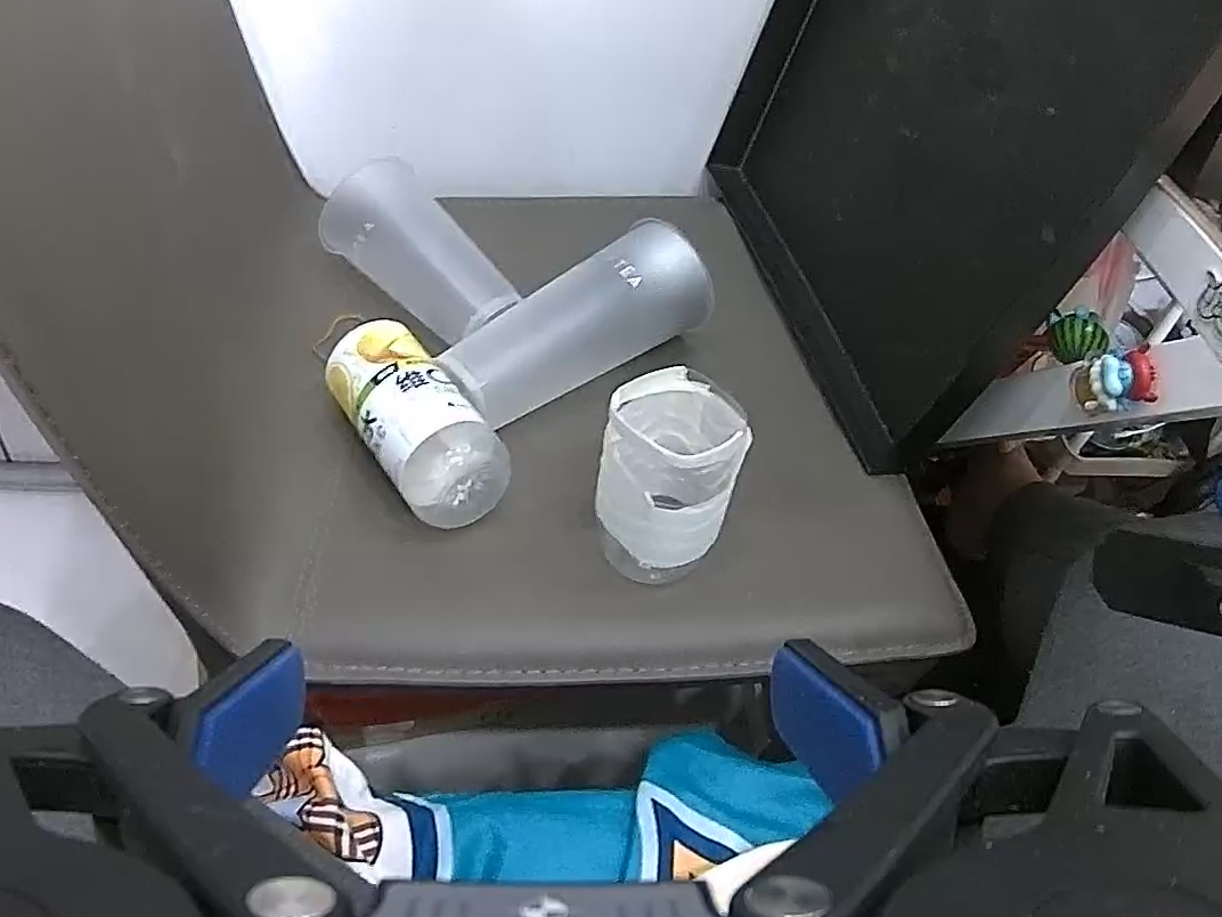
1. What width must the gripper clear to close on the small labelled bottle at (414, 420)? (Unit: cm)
6.1 cm
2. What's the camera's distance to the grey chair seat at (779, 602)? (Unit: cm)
45.9 cm
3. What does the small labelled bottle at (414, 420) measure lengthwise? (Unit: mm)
136 mm
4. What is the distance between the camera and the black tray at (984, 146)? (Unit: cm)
45.4 cm
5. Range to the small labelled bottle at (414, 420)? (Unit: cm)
45.0 cm
